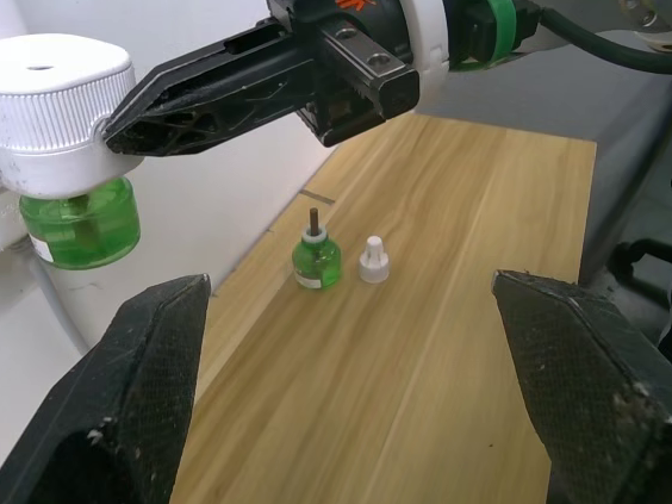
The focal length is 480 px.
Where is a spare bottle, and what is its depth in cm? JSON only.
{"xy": [316, 255], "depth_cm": 40.1}
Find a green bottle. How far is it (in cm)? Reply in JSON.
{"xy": [81, 228], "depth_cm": 18.2}
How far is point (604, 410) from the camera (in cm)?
6.7
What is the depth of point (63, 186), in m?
0.161
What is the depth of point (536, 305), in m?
0.083
